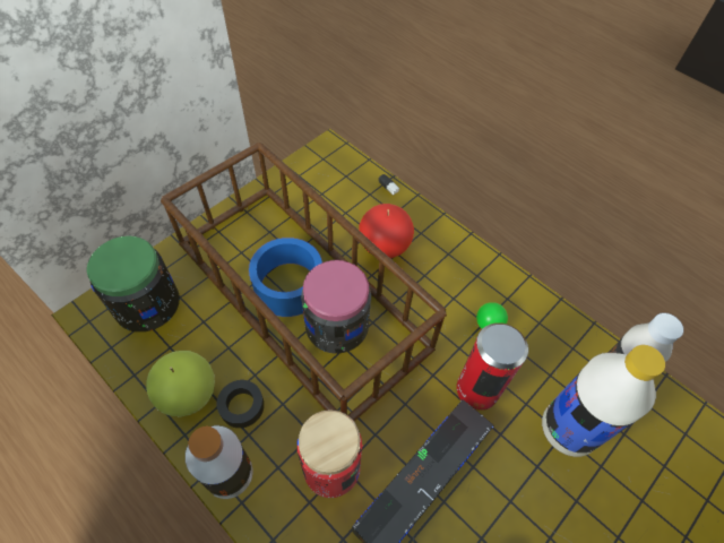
From this vantage point, how far off is the jar located at column 134, row 283, in meters? A rough figure will do. Use a full sentence. The jar located at column 134, row 283 lies at roughly 0.63 m from the camera.
From where this photo was taken, how far away is the surface at column 27, row 502, in meters? A rough figure will do. Use a full sentence. The range from the camera to the surface at column 27, row 502 is 1.37 m.
How far into the scene is the box located at column 423, row 477, counting from the camera, in meters? A rough figure will do. Use a full sentence. From the look of it, the box located at column 423, row 477 is 0.59 m from the camera.
What's the depth of the bottle located at column 603, row 399 in this frame, in meters? A rough figure will do. Use a full sentence. The camera's distance to the bottle located at column 603, row 399 comes out to 0.52 m.
How much farther from the viewer is the surface at column 608, row 241 than the surface at column 114, row 484, in meters? A rough figure will do. Use a full sentence. Behind the surface at column 114, row 484, at a greater camera distance, sits the surface at column 608, row 241, by 0.46 m.
Can you tell how far the surface at column 189, row 381 is from the camera, in meters? A rough figure will do. Use a full sentence. The camera is separated from the surface at column 189, row 381 by 0.61 m.
Which of these two is further from the camera: the surface at column 552, row 334, the surface at column 177, row 364? Use a full sentence. Between the surface at column 552, row 334 and the surface at column 177, row 364, the more distant from the lens is the surface at column 552, row 334.
